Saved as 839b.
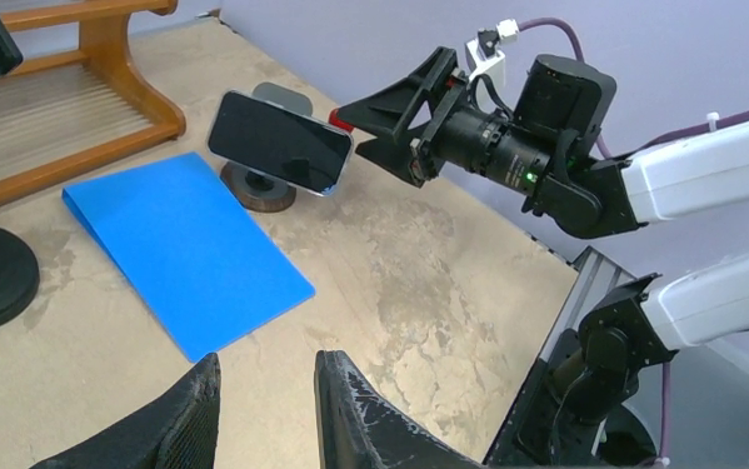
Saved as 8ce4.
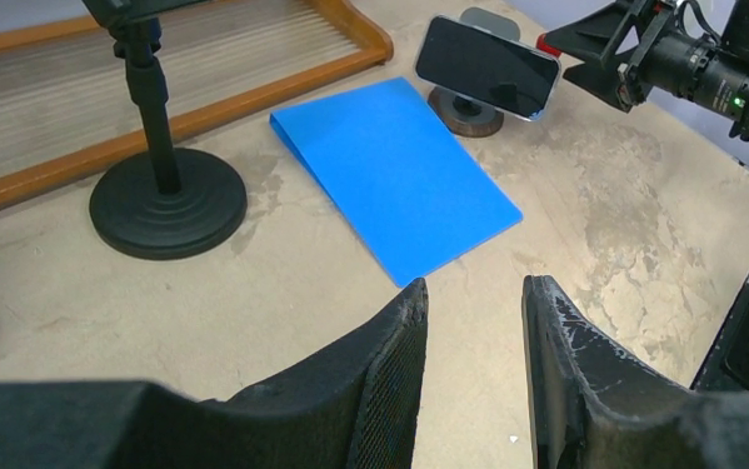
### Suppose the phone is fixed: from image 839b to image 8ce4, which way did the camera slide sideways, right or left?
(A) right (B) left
(B)

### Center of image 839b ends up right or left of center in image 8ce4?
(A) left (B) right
(B)

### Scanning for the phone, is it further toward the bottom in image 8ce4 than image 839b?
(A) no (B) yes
(A)

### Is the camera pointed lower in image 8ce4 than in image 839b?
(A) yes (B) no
(A)

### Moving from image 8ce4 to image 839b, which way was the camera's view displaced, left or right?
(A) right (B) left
(A)

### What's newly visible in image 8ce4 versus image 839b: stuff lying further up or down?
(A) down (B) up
(A)

